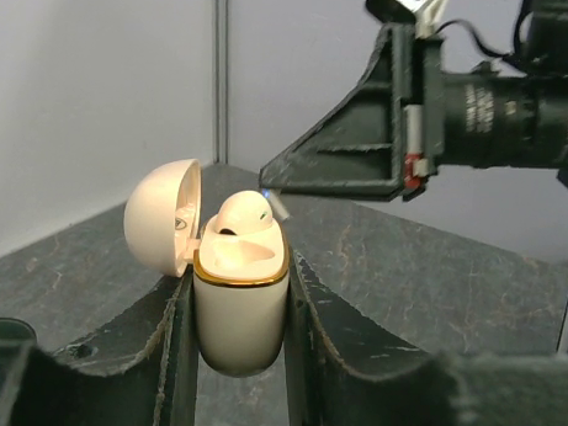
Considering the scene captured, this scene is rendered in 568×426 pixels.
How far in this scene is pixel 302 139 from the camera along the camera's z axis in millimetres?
293

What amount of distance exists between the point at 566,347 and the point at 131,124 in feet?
2.48

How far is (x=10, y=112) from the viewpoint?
0.68 meters

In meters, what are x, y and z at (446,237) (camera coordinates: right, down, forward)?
(0.271, 0.040, 0.831)

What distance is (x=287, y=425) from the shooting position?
18.78 inches

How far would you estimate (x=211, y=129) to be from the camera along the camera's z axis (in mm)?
1084

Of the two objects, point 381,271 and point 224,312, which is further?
point 381,271

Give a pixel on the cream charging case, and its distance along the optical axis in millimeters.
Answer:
[240, 320], 106 millimeters

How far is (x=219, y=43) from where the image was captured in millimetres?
1004

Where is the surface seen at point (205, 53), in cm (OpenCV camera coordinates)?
(-16.6, -33.5, 99.5)

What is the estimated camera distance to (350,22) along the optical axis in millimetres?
853

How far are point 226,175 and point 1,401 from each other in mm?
1003

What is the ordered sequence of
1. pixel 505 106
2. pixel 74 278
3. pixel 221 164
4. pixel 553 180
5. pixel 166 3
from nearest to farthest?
pixel 505 106 → pixel 74 278 → pixel 553 180 → pixel 166 3 → pixel 221 164

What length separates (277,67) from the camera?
96.5cm

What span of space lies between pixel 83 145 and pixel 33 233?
0.552 feet

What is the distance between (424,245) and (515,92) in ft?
1.76

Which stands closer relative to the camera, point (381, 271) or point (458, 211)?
point (381, 271)

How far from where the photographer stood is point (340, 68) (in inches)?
35.18
